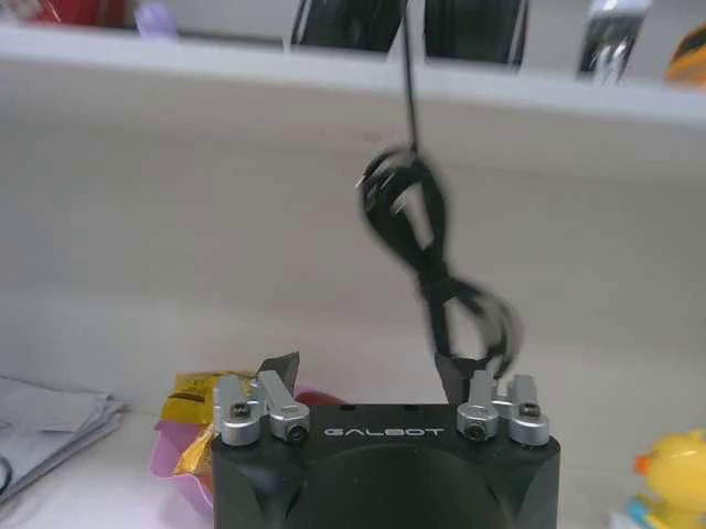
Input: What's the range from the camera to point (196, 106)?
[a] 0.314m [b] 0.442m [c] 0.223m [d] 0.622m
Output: a
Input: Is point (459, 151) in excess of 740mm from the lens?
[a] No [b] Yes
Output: a
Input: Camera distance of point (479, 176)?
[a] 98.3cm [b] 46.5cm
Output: b
